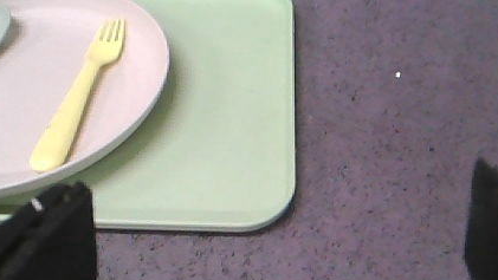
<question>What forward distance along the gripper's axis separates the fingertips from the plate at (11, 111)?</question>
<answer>approx. 28.3 cm</answer>
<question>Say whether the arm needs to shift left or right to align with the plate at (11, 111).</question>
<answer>left</answer>
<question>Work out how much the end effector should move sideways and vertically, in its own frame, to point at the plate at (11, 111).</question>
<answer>left by 18.8 cm and down by 11.0 cm</answer>
